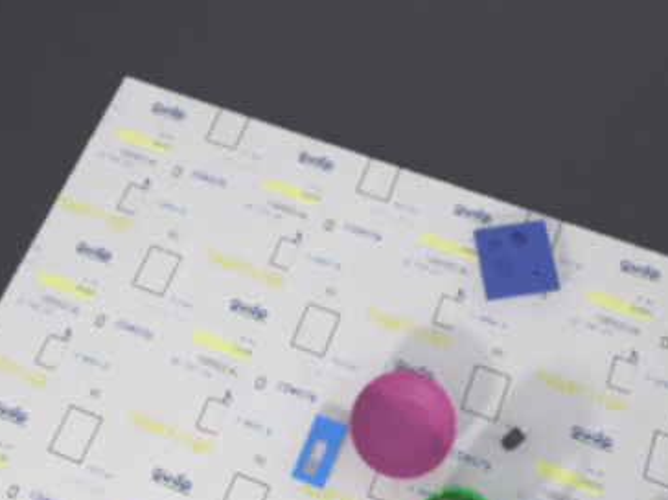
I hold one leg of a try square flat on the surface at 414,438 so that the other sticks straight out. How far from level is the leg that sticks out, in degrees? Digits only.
90

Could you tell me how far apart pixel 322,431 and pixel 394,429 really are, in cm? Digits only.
9.4

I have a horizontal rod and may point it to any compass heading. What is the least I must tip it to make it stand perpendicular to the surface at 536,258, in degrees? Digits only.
90

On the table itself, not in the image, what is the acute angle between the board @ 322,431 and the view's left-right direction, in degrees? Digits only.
68

